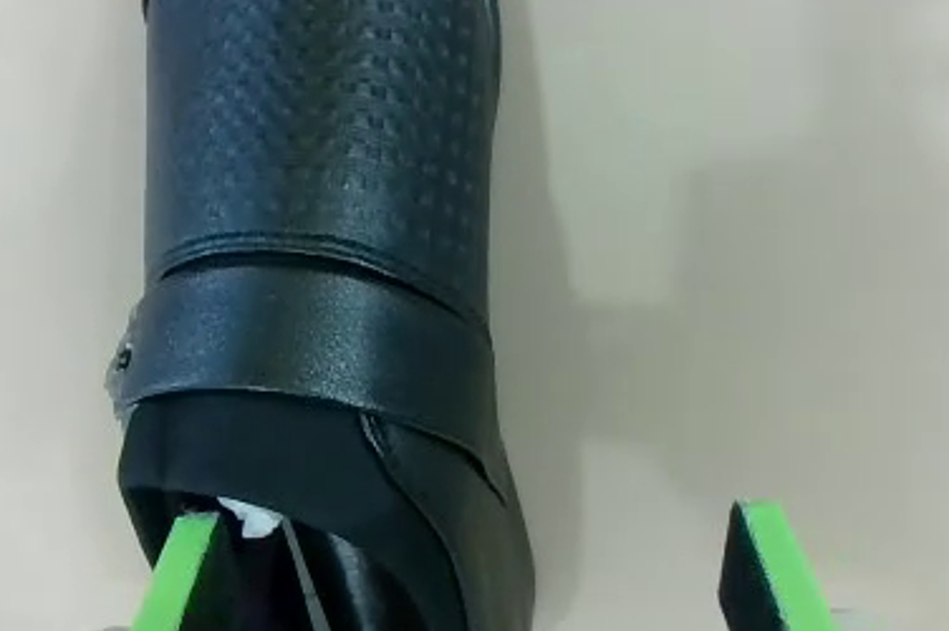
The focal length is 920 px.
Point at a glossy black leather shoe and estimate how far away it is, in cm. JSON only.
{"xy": [306, 362], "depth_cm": 14.9}
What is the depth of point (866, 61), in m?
0.19
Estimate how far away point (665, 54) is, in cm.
20.5
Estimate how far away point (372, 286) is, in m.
0.16
